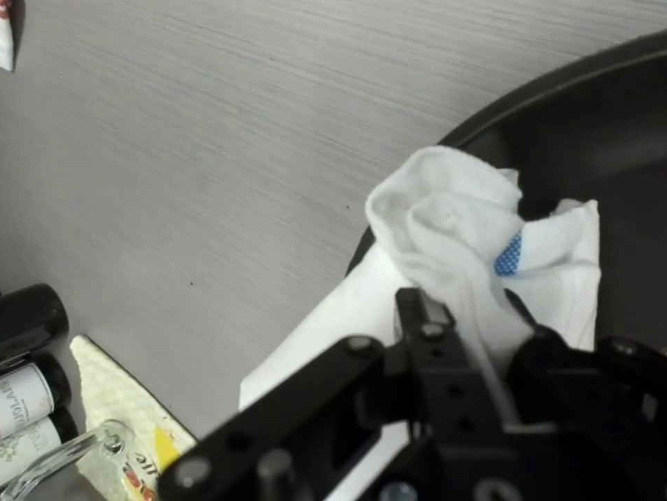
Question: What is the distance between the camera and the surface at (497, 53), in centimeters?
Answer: 21.1 centimeters

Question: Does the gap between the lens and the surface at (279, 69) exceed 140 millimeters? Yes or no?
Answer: yes

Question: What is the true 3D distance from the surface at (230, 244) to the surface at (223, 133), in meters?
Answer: 0.078 meters

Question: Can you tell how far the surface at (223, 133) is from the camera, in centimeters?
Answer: 33.6 centimeters

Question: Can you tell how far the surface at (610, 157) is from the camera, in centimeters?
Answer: 19.4 centimeters

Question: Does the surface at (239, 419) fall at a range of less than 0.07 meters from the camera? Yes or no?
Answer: no

